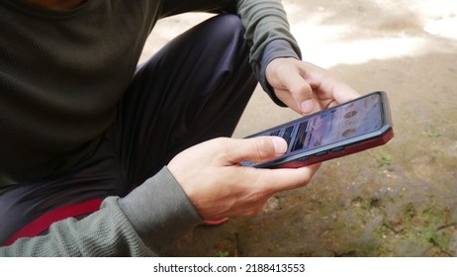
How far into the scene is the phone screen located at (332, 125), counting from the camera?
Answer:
It's 0.638 metres away.
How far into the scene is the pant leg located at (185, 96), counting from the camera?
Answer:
It's 0.795 metres away.
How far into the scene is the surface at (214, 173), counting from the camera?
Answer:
It's 0.593 metres away.
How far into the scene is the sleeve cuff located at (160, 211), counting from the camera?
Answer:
It's 0.582 metres away.
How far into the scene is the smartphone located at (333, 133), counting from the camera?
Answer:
It's 0.620 metres away.
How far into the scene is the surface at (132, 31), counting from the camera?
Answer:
It's 0.724 metres away.
